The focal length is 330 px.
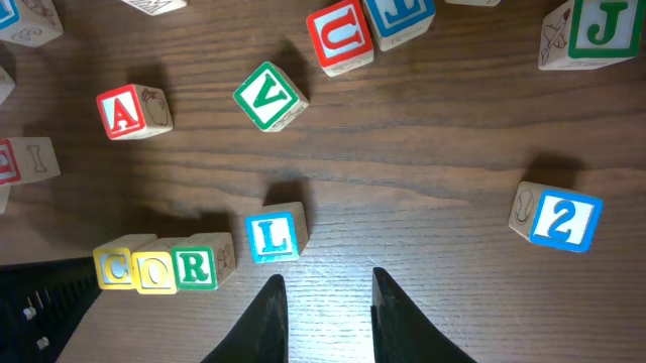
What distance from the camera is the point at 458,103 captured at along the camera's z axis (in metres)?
0.199

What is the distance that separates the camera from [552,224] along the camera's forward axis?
0.561ft

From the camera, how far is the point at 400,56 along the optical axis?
20.1 centimetres

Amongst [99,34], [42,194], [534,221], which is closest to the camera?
[534,221]

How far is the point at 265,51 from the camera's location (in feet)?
0.704

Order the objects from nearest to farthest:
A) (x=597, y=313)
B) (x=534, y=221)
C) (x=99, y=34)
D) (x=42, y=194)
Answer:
1. (x=534, y=221)
2. (x=597, y=313)
3. (x=99, y=34)
4. (x=42, y=194)

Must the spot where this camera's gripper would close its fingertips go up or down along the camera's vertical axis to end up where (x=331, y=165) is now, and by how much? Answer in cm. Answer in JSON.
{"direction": "up", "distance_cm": 4.4}

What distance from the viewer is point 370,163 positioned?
213mm

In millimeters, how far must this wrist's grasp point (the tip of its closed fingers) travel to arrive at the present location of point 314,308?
150

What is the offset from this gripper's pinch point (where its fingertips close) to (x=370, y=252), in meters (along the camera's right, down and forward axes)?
(0.035, 0.014, 0.126)

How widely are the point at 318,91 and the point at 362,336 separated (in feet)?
0.565

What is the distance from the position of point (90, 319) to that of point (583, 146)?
381 millimetres

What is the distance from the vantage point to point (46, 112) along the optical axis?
0.820 ft

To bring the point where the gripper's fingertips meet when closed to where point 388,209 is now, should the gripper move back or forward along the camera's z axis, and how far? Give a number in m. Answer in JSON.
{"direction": "forward", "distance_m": 0.120}

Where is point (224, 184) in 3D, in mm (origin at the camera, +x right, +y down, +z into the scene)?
(-68, 3, 233)

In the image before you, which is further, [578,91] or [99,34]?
[99,34]

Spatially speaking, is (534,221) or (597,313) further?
(597,313)

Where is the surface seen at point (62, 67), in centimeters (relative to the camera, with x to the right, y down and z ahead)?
(-19.3, -8.4, 24.2)

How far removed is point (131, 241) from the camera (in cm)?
22.9

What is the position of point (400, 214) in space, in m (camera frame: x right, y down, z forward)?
(0.053, 0.023, 0.214)

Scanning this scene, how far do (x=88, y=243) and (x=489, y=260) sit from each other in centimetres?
29.8

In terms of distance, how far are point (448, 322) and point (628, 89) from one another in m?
0.174

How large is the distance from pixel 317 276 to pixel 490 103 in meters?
0.158

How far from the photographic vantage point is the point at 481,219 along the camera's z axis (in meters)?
0.206

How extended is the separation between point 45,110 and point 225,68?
0.152 metres

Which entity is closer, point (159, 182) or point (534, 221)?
point (534, 221)

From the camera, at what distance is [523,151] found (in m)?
0.196
